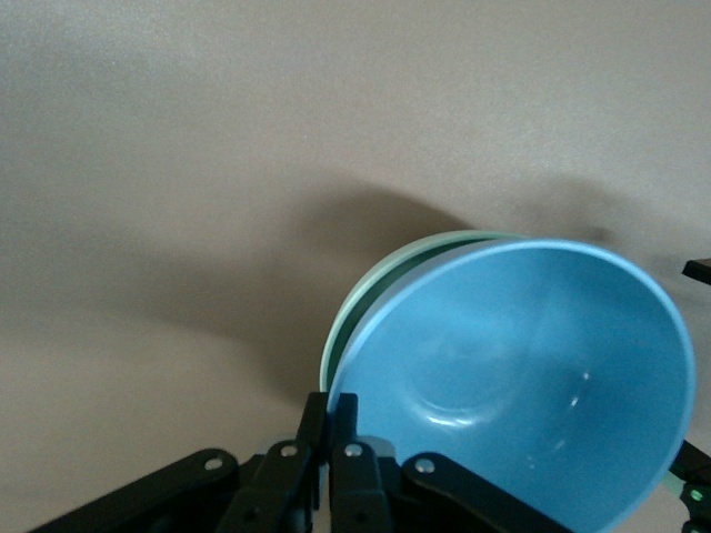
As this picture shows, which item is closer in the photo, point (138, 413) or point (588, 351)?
point (588, 351)

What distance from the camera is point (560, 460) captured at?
182 millimetres

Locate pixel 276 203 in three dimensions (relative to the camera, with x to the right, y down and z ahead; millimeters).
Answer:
(-41, -33, 212)

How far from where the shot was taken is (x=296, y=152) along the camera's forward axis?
0.205m

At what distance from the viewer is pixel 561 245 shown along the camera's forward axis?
131 mm

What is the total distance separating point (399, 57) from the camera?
0.197m

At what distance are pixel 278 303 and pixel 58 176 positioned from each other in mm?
119

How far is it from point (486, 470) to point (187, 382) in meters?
0.161

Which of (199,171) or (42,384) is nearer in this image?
(199,171)

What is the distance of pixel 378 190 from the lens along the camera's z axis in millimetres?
214

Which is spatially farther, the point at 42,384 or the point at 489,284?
the point at 42,384

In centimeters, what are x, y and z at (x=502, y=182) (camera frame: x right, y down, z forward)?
(7.3, -4.5, 21.9)

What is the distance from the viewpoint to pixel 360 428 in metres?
0.182

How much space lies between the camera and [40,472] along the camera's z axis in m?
0.245

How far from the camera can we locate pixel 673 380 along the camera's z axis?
0.484 feet

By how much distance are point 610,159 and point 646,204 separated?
0.035m

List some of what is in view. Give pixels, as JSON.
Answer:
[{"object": "green bowl", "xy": [349, 322]}]

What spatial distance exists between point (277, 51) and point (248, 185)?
6.2 centimetres
